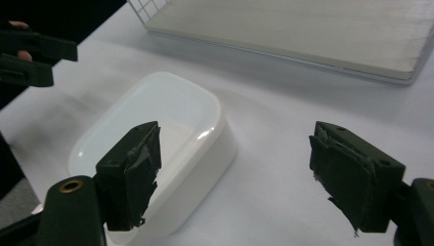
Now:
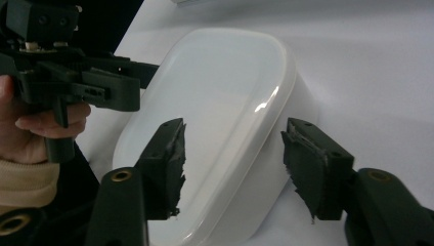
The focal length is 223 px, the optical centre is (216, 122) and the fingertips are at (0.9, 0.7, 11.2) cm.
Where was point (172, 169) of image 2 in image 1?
[136, 177]
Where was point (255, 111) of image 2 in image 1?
[198, 138]
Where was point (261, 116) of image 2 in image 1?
[201, 142]
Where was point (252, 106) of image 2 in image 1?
[196, 134]
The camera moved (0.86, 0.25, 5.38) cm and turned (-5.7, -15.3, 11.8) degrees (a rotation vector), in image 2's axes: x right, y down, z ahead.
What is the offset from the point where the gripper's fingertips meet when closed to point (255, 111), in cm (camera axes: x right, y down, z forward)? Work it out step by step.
In image 1: (198, 138)
Lens distortion: small
Corrected for the turn = (198, 138) rotated by (5.7, 15.3, -11.8) degrees = (259, 113)
Disparity in x = 259 - 255 = 4 px, too small to triangulate
Depth ~ 10.4 cm
Right of the camera = (x - centre x) * depth / focal length = (255 - 216) * 10.4 / 223 = 1.8 cm
Down from the camera = (y - centre y) * depth / focal length = (111 - 122) * 10.4 / 223 = -0.5 cm
Offset = (right, down, depth) - fingertips = (1.8, -0.5, 10.4) - (0.9, 0.7, 11.2) = (0.9, -1.2, -0.8) cm
Is that point where the fingertips would close? maybe
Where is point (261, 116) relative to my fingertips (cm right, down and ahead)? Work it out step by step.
In image 1: (201, 142)
Lens distortion: small
Corrected for the turn = (201, 142) rotated by (5.7, 15.3, -11.8) degrees = (263, 116)
Disparity in x = 263 - 261 = 2 px, too small to triangulate
Depth ~ 10.2 cm
Right of the camera = (x - centre x) * depth / focal length = (261 - 216) * 10.2 / 223 = 2.1 cm
Down from the camera = (y - centre y) * depth / focal length = (116 - 122) * 10.2 / 223 = -0.3 cm
Offset = (right, down, depth) - fingertips = (2.1, -0.3, 10.2) - (0.9, 0.7, 11.2) = (1.2, -1.0, -1.0) cm
Is that point where the fingertips would close? maybe
